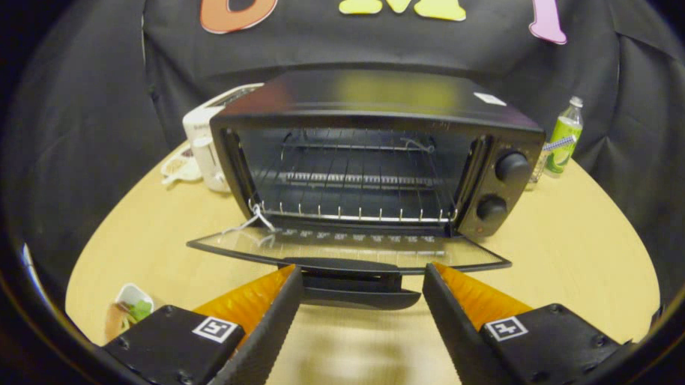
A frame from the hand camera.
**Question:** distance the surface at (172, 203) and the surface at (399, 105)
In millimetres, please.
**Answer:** Approximately 446 millimetres

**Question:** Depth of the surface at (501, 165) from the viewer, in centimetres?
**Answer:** Approximately 19.0 centimetres

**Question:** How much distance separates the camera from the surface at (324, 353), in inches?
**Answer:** Approximately 7.5 inches

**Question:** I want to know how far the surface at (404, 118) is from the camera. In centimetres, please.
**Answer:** Approximately 17.9 centimetres

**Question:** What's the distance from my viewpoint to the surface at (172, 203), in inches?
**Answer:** Approximately 15.3 inches

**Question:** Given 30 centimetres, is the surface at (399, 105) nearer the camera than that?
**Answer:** Yes

